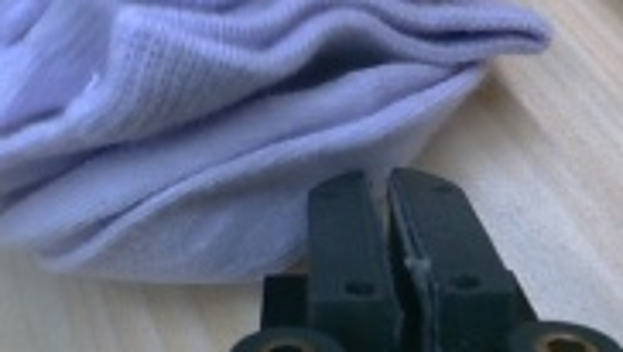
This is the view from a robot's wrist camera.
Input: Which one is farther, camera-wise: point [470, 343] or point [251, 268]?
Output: I'd go with point [251, 268].
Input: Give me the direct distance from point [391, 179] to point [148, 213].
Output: Straight line: 29 mm.
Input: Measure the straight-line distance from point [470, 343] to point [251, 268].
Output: My estimate is 38 mm.
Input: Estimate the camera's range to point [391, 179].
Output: It's roughly 89 mm from the lens.
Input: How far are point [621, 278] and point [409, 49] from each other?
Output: About 47 mm, straight-line.
